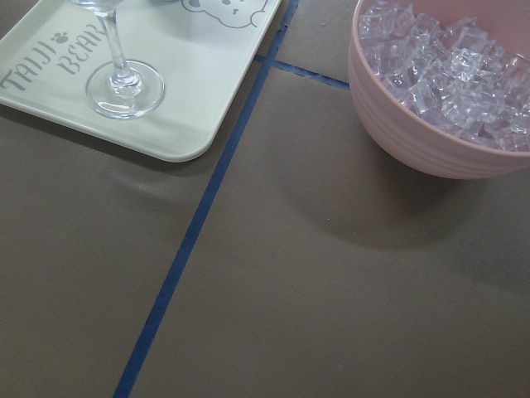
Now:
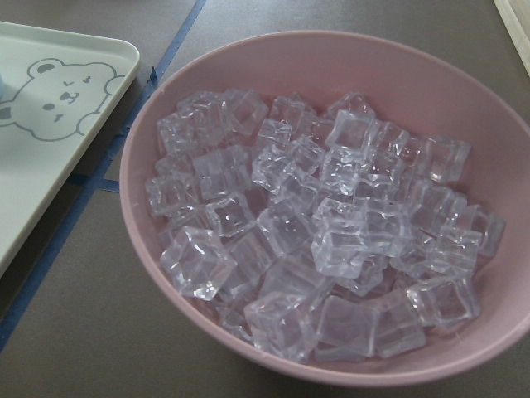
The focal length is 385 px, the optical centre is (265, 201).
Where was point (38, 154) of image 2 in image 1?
[227, 36]
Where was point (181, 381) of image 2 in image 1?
[344, 183]
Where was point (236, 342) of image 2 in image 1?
[432, 127]
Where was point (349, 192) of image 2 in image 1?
[466, 79]
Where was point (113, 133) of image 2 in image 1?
[276, 29]
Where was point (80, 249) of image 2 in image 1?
[270, 102]
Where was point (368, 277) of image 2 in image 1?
[473, 129]
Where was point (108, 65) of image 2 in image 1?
out of view
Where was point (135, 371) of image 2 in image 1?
[316, 174]
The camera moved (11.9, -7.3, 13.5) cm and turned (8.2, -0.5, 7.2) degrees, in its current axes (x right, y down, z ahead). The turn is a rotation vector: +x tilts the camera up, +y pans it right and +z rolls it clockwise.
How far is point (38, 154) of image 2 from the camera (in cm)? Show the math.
Same point in image 1: (227, 36)
Lens distortion: small
Corrected for the turn = (227, 36) rotated by (-8.2, 0.5, -7.2) degrees = (216, 103)
Disparity in x = 216 - 38 = 178 px
Pixels from centre = 216 - 265 = -49 px
Depth = (focal length · move right - pixels from centre · move ahead) / disparity = (385 · 11.9 - (-49) · 13.5) / 178 = (4581.5 - (-661.5)) / 178 = 5243 / 178 = 29.5 cm
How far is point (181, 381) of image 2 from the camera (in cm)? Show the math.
Same point in image 1: (344, 183)
Lens distortion: small
Corrected for the turn = (344, 183) rotated by (-8.2, 0.5, -7.2) degrees = (348, 228)
Disparity in x = 348 - 181 = 167 px
Pixels from centre = 348 - 265 = 83 px
Depth = (focal length · move right - pixels from centre · move ahead) / disparity = (385 · 11.9 - 83 · 13.5) / 167 = (4581.5 - 1120.5) / 167 = 3461 / 167 = 20.7 cm
